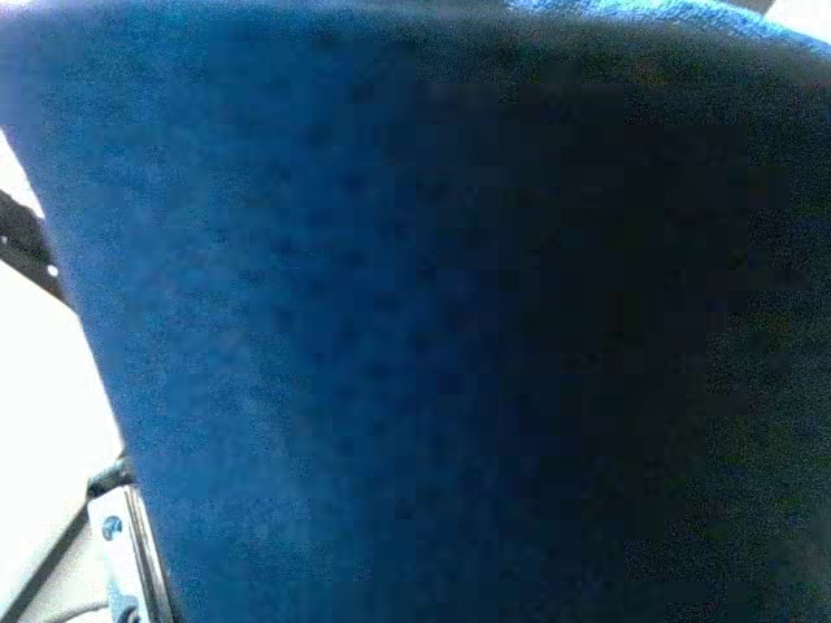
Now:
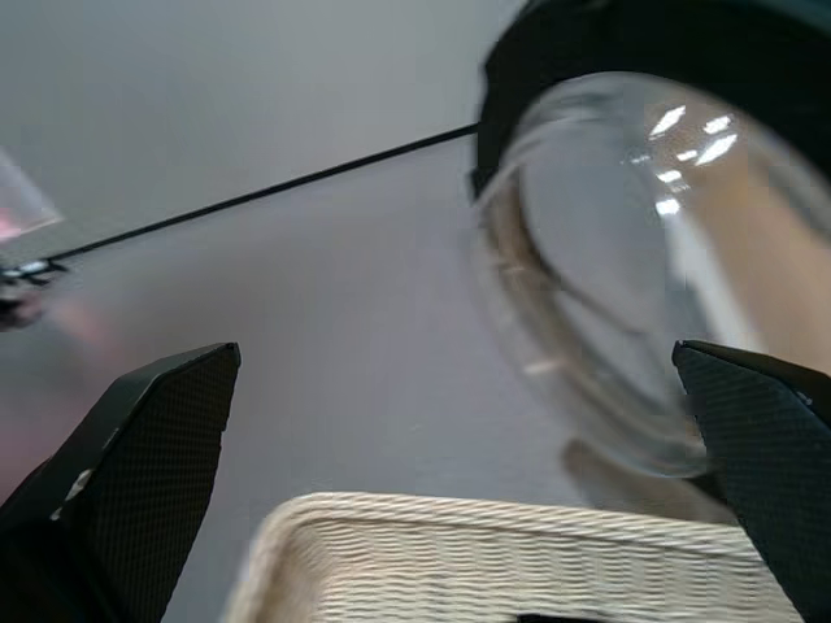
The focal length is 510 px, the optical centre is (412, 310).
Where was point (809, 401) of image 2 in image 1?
on the gripper
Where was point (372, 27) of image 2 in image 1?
out of view
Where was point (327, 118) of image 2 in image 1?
out of view
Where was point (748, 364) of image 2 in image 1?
on the gripper
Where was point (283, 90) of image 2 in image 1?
out of view
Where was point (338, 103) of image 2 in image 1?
out of view
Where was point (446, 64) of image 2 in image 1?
out of view
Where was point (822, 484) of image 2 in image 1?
on the gripper
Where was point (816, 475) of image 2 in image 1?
on the gripper
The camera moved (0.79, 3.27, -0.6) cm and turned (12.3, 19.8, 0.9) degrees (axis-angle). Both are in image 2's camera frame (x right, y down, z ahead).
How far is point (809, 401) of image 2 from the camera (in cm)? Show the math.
In image 1: it moves with the camera, so can't triangulate
Depth ≈ 7.0 cm
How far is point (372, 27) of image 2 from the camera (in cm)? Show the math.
In image 1: out of view, so can't triangulate
Depth ≈ 161.8 cm
